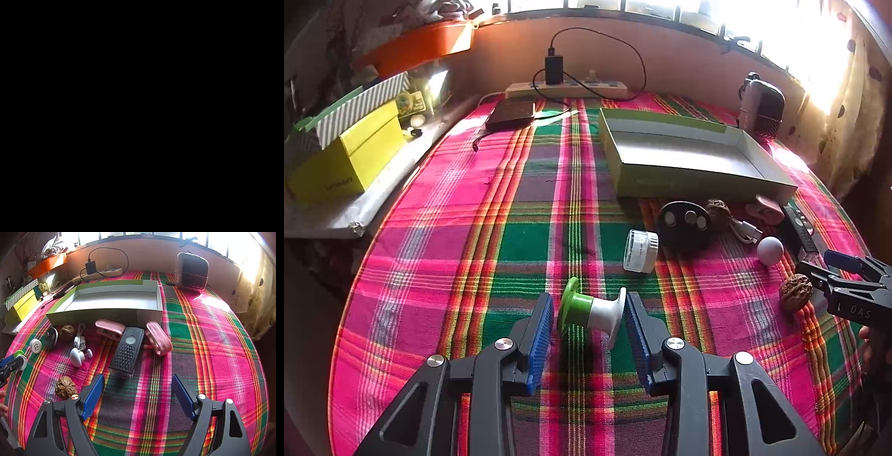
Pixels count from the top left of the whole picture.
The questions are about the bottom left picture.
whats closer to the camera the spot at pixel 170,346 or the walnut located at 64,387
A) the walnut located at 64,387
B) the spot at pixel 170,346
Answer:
A
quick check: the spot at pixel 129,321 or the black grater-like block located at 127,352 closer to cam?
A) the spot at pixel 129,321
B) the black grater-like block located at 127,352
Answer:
B
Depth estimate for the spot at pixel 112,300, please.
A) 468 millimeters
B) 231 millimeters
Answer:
B
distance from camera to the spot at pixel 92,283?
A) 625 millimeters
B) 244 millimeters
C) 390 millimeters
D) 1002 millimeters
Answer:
B
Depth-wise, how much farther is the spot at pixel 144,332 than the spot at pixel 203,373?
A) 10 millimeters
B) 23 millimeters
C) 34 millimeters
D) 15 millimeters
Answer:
C
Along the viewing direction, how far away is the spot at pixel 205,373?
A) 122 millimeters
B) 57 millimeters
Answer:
A
